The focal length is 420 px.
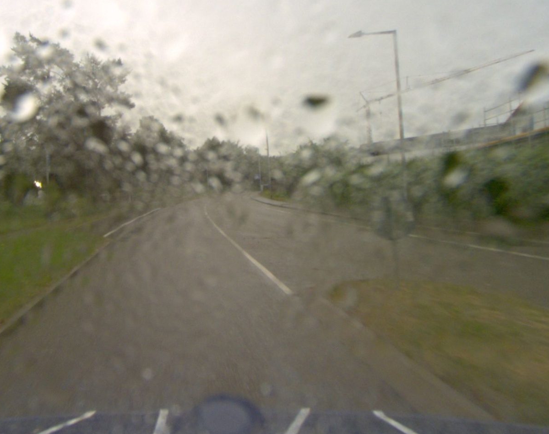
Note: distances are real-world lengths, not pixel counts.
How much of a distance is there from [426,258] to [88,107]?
32146 mm

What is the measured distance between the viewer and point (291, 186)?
45.8m

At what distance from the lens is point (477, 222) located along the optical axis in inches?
651

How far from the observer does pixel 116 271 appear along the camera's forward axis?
850 centimetres

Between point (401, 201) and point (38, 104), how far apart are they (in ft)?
73.9

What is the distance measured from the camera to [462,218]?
1741 cm

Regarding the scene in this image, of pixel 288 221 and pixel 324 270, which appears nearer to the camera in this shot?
pixel 324 270

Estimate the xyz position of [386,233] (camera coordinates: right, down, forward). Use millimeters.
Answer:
(1329, 199, 5991)

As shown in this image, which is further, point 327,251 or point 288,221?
point 288,221

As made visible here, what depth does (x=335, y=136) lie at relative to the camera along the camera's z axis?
3973 centimetres

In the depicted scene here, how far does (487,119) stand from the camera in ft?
93.5

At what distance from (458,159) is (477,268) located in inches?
380

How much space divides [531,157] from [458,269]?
7319mm

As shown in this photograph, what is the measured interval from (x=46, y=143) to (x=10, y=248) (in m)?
18.3

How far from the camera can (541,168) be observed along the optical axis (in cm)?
1430

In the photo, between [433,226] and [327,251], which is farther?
[433,226]

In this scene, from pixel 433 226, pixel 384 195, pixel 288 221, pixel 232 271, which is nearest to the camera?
pixel 232 271

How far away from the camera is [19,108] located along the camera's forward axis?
81.2 feet

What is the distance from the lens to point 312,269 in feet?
30.5

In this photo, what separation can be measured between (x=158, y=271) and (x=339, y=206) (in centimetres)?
2048

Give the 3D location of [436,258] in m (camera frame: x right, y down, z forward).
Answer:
(3.40, 0.91, 10.74)

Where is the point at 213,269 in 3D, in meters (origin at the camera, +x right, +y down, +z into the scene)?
(-1.42, 1.14, 9.10)

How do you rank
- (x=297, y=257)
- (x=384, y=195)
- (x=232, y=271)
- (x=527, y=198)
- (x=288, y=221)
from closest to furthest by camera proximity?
(x=232, y=271), (x=297, y=257), (x=527, y=198), (x=288, y=221), (x=384, y=195)
